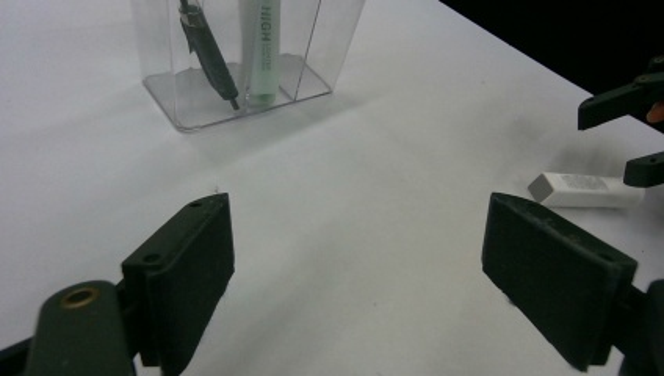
<question>Bucketing x into two bins where bin 0 is the left half, which does the eraser fall in, column 1 or column 0?
a) column 0
b) column 1</question>
<answer>b</answer>
<question>Once the photo is flipped top to bottom, which side of the frame holds the eraser, left or right?
a) left
b) right</question>
<answer>b</answer>
